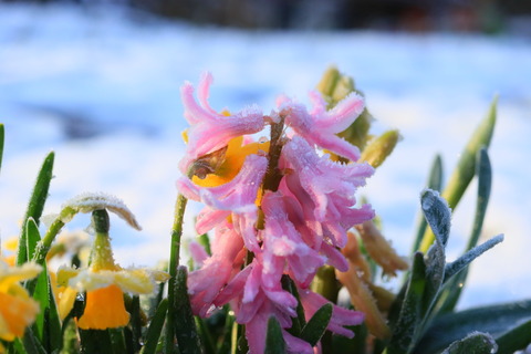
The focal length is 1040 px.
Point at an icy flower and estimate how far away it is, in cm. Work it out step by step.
Pixel: (104, 285)
Edge pixels: (61, 314), (160, 271)
Size in the image = √((160 − 61)² + (314 − 271)²) = 108 px
True size ≈ 3.5 cm
Distance from the camera = focal length × true size / size in the image = 1040 × 3.5 / 108 = 33.7 cm
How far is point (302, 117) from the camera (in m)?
0.360
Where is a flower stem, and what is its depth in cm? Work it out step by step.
Pixel: (274, 157)
Edge pixels: (270, 189), (281, 113)
Size in the image = √((281 − 270)² + (189 − 113)²) = 77 px
True size ≈ 2.7 cm
Distance from the camera = focal length × true size / size in the image = 1040 × 2.7 / 77 = 36.5 cm
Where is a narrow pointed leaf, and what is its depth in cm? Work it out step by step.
Pixel: (476, 232)
Edge pixels: (448, 311), (486, 149)
Size in the image = √((486 − 448)² + (311 − 149)²) = 166 px
True size ≈ 7.7 cm
Distance from the camera = focal length × true size / size in the image = 1040 × 7.7 / 166 = 48.2 cm
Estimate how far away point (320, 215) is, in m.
0.341
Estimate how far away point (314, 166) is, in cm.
35.0
